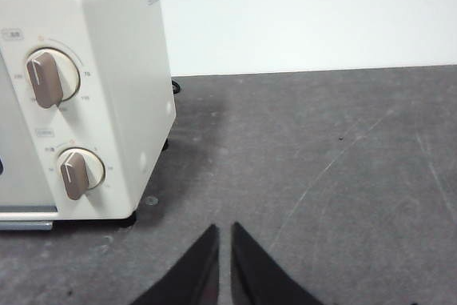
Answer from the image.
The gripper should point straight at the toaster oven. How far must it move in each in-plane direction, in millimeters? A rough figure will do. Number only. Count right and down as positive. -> [-109, -5]
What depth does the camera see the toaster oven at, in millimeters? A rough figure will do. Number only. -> 254
